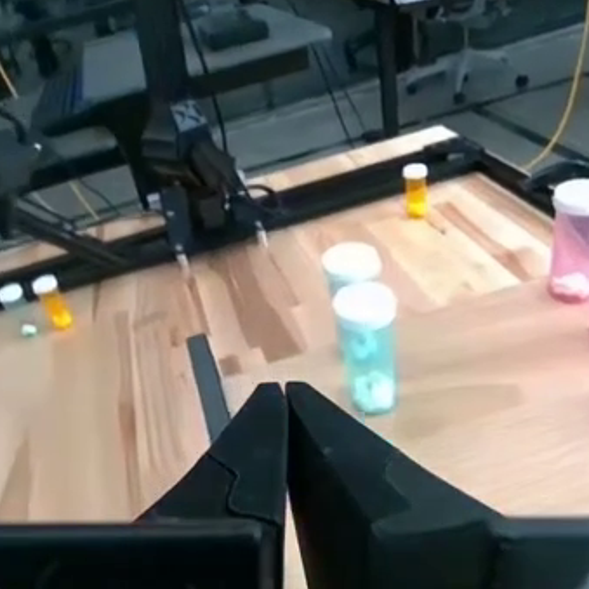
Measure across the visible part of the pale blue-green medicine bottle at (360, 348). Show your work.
Physical span ≈ 2.4 cm
Edge pixels: (339, 348), (395, 348)
Apparent span = 395 - 339 = 56 px
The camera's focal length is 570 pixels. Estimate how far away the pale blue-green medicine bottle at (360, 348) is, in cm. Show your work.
Depth = focal length × physical span / apparent span = 570 × 2.4 / 56 = 24.4 cm
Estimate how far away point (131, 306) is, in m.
0.673
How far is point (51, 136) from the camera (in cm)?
108.9
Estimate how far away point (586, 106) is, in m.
2.845
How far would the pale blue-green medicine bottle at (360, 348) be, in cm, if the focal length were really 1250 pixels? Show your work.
Depth = focal length × physical span / apparent span = 1250 × 2.4 / 56 = 53.6 cm
